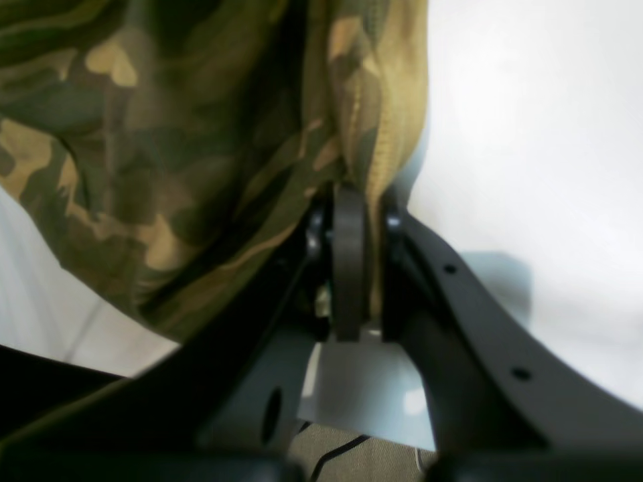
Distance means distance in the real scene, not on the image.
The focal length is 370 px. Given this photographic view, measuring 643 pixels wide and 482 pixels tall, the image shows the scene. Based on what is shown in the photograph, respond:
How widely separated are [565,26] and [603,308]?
0.251 ft

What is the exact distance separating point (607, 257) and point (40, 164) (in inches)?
7.90

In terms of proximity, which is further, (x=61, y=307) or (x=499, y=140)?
(x=61, y=307)

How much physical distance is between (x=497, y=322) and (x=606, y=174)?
0.058m

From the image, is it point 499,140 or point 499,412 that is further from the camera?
point 499,140

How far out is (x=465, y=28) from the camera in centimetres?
9.7

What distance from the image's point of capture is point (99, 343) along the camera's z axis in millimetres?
185

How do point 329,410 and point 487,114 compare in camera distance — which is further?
point 329,410

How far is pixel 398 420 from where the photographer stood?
0.421 feet

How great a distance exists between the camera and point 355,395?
0.438 feet

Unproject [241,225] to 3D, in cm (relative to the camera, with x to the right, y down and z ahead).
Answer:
(-2.9, -0.6, 13.9)

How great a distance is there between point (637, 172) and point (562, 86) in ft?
0.097

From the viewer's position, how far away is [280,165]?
0.130 meters

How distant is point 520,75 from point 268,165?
0.084 meters

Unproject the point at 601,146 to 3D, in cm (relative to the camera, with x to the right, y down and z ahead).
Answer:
(7.3, -2.5, 8.8)

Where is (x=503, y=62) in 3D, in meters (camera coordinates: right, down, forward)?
(0.050, -0.049, 0.095)

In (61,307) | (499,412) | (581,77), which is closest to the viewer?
(499,412)

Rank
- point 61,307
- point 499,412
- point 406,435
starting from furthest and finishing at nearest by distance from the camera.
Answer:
point 61,307 > point 406,435 > point 499,412

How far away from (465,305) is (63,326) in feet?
0.652

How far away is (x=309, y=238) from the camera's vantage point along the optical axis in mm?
92

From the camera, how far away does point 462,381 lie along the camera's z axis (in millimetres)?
63

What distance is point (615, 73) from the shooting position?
84 mm

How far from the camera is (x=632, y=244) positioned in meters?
0.088
